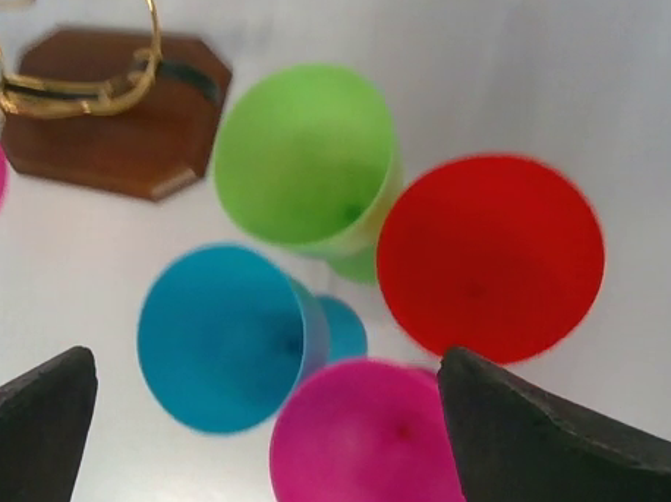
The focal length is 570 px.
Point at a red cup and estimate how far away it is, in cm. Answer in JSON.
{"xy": [491, 261], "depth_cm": 24.0}
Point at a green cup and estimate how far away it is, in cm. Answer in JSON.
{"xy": [305, 155], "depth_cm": 31.6}
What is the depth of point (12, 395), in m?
0.10
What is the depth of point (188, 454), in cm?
43.2
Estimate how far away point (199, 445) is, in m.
0.43
